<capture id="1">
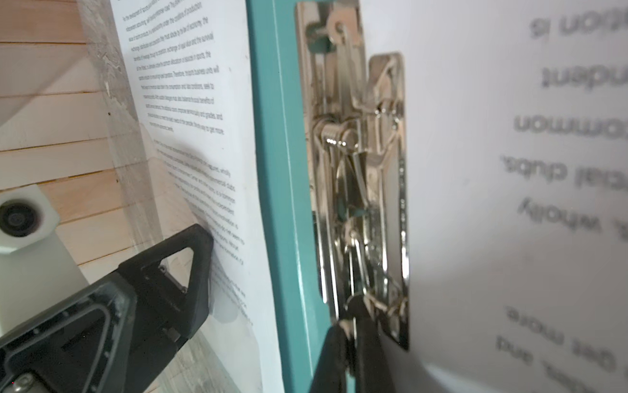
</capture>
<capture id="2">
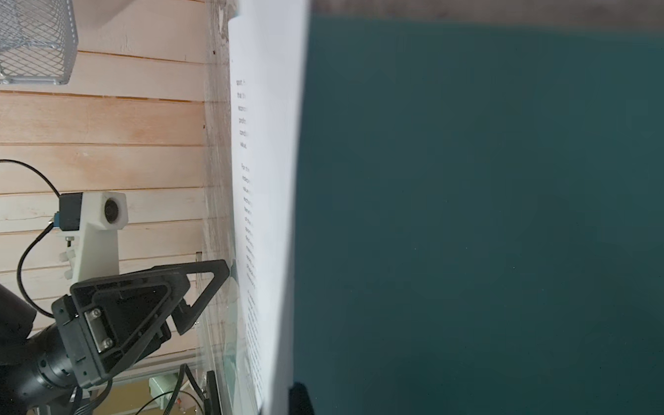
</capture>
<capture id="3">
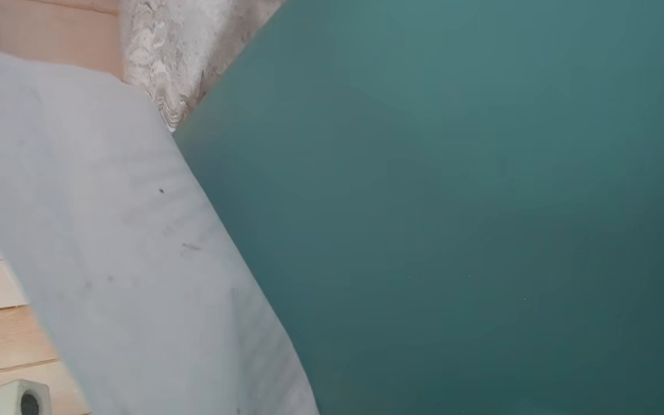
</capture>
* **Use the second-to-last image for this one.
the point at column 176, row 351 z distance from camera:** 71.9 cm
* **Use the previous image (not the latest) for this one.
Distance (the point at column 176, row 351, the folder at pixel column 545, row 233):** 83.4 cm
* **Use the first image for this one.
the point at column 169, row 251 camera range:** 20.3 cm
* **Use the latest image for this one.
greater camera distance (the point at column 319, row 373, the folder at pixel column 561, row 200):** the point at column 319, row 373
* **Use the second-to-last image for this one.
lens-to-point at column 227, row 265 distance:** 29.7 cm
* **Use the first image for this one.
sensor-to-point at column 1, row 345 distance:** 15.8 cm
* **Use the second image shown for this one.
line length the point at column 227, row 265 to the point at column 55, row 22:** 27.5 cm
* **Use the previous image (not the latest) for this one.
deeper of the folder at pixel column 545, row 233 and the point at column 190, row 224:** the point at column 190, row 224
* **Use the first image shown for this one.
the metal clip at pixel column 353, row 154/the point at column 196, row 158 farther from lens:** the point at column 196, row 158
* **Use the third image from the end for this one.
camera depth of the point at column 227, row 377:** 25.1 cm
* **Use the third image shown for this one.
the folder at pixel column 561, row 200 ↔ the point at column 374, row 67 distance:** 4.7 cm
